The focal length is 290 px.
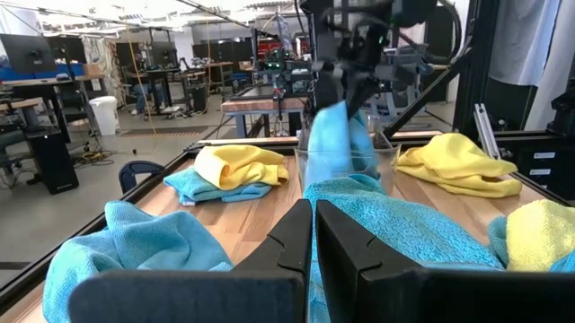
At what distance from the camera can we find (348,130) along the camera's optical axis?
0.458 meters

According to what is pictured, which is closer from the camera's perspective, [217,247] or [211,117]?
[217,247]

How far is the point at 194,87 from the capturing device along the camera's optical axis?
207.55 inches

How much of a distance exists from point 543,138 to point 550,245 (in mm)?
566

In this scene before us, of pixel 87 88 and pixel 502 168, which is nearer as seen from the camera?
pixel 502 168

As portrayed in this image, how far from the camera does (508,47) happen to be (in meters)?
2.834

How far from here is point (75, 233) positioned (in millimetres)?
434

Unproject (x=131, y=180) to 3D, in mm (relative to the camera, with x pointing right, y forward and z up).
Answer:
(-356, 652, -38)

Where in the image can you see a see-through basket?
[385,161]

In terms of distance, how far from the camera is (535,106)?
8.940 ft

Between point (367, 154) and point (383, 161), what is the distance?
0.031m

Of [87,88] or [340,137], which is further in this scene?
[87,88]

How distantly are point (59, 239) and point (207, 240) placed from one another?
2.364 meters

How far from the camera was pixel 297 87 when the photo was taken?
1883 mm

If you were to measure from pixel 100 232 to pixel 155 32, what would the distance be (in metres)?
5.368

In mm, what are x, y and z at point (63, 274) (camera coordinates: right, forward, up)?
(-189, 240, -92)

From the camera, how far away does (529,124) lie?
2.791 m

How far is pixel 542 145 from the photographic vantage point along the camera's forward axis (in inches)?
27.62
